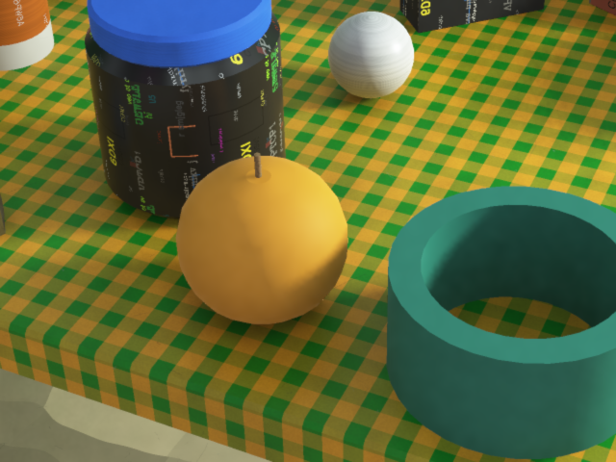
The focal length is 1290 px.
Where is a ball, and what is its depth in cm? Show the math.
Position in the image: (371, 55)
Opposite edges: (328, 54), (413, 54)
Size in pixels = 413 - 328 = 85 px
True size ≈ 4.2 cm
Depth = focal length · true size / size in pixels = 1290 · 4.2 / 85 = 63.7 cm
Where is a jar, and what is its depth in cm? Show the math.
Position in the image: (182, 92)
Opposite edges: (95, 111), (282, 103)
Size in pixels = √((282 - 95)² + (111 - 103)²) = 187 px
True size ≈ 8.1 cm
Depth = focal length · true size / size in pixels = 1290 · 8.1 / 187 = 55.9 cm
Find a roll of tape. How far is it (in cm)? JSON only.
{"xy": [493, 371], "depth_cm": 44.2}
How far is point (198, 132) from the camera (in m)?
0.545
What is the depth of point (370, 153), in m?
0.617
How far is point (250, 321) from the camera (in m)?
0.507
